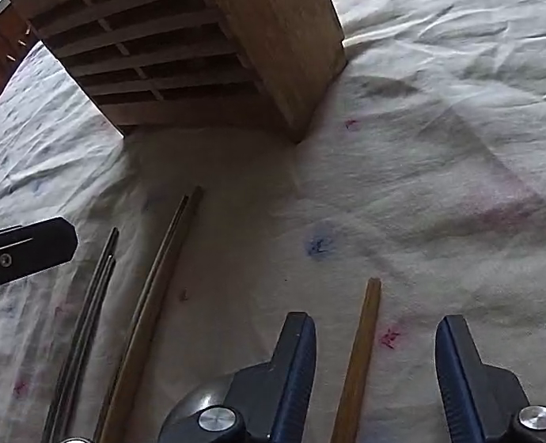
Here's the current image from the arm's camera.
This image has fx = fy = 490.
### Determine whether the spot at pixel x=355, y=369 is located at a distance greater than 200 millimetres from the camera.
No.

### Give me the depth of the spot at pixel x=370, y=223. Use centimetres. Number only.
16.6

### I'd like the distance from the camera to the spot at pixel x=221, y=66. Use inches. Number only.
7.6

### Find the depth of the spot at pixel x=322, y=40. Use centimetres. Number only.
21.3

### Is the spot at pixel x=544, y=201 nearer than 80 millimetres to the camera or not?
No.

